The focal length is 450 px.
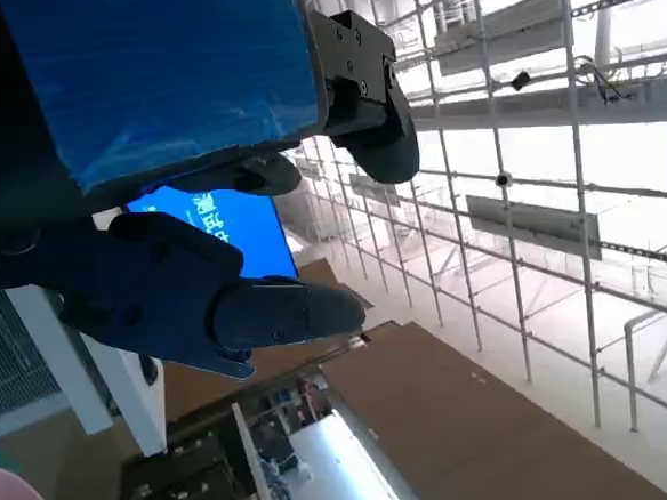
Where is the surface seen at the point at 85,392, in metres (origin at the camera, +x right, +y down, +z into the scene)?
(-0.519, 0.297, 0.918)

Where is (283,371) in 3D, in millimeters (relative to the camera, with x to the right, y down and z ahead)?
(-359, 879, 3218)

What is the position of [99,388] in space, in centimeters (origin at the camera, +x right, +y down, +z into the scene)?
(-50.6, 30.1, 95.4)

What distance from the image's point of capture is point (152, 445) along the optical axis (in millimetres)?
982

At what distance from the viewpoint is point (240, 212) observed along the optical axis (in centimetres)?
111.0

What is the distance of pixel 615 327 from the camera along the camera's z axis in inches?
114.34

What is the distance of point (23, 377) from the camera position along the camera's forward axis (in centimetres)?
114.7

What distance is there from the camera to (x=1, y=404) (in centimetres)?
111.9

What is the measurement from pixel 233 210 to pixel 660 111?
198.7 cm

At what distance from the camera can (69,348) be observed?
0.89m

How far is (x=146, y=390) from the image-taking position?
1022mm

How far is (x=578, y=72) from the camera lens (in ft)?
7.70

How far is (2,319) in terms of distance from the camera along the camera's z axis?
1.12m
